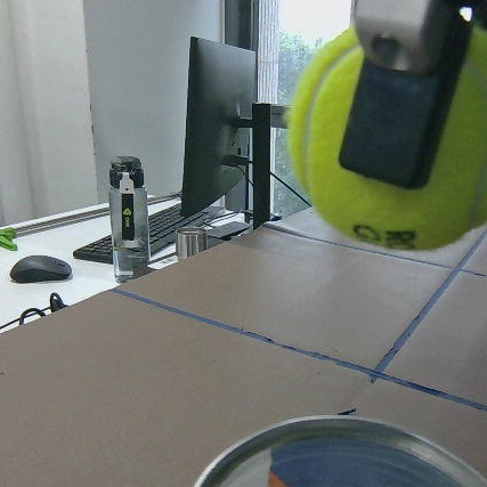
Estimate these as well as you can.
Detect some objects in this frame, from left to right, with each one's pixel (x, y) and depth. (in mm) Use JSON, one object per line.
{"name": "black computer mouse", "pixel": [30, 268], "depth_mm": 1000}
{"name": "clear water bottle", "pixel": [128, 195], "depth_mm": 962}
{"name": "silver metal cylinder", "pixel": [191, 241], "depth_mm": 972}
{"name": "black computer monitor", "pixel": [221, 76], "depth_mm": 1057}

